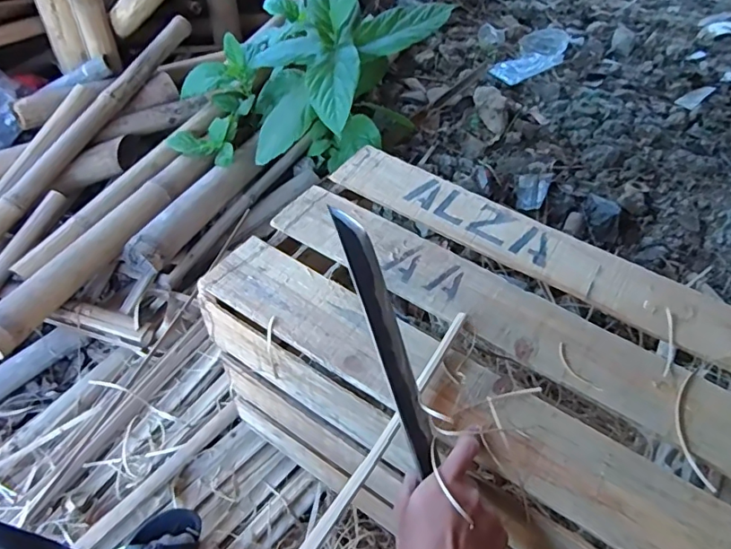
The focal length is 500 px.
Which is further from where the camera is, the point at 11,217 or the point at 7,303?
the point at 11,217

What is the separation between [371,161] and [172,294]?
47.6 cm

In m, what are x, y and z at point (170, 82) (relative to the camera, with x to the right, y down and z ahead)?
(-0.484, -0.477, 1.261)

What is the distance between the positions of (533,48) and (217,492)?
164.0 cm

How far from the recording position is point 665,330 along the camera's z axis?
1.813ft

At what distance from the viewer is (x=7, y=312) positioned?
82.7 centimetres

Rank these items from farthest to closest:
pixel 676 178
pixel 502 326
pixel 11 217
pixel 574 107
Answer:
pixel 574 107, pixel 676 178, pixel 11 217, pixel 502 326

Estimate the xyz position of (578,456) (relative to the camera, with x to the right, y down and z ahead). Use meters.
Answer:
(0.195, 0.166, 0.456)

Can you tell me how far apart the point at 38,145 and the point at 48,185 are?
0.084m

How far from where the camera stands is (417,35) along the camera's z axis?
1.003m

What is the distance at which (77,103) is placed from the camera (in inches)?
43.77

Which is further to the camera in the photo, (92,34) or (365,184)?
(92,34)

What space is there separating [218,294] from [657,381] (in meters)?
0.476

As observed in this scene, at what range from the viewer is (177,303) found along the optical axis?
0.940 m

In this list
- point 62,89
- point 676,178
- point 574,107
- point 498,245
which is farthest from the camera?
point 574,107

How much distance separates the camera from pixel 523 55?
1674 millimetres

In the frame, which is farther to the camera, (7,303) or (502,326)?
(7,303)

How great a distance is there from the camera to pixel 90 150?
1088 mm

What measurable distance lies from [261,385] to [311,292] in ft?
0.558

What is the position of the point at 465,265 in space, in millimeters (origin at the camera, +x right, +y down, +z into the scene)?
(121, -11, 606)

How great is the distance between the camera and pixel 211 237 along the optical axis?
104.1 centimetres

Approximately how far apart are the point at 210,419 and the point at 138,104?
794 millimetres

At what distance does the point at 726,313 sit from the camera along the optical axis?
57.5cm
